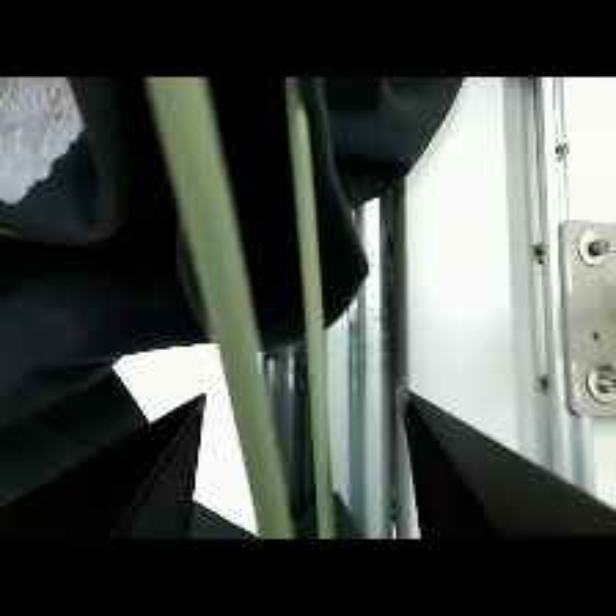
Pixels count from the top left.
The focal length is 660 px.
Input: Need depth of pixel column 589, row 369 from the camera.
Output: 33.7 cm
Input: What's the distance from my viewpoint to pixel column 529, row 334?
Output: 35.0 cm
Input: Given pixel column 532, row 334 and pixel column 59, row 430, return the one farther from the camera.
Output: Pixel column 532, row 334
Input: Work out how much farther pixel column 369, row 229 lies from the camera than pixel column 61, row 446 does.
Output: 6.3 cm
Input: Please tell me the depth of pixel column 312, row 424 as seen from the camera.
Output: 31.3 cm
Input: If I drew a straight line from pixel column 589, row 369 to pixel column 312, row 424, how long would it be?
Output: 14.7 cm
